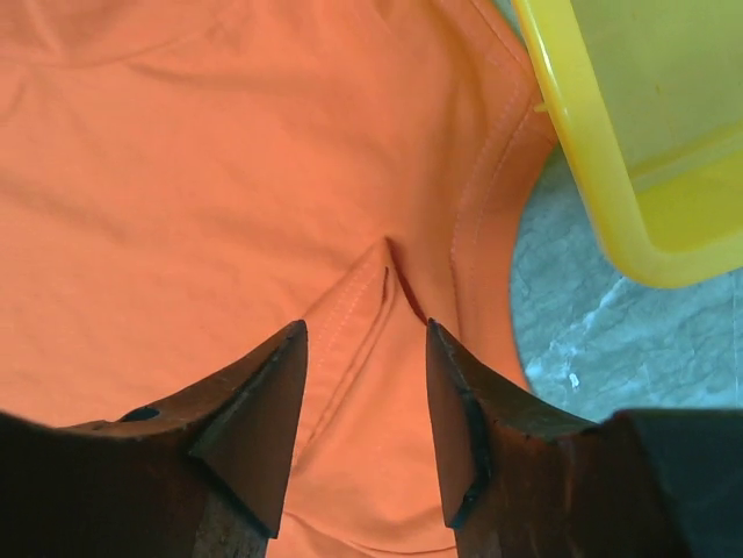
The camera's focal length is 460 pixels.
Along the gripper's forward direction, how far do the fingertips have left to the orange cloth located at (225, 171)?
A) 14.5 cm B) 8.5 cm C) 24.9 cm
B
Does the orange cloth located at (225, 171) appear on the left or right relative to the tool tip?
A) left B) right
A
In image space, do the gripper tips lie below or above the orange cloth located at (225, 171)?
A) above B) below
B
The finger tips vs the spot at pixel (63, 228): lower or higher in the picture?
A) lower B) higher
A
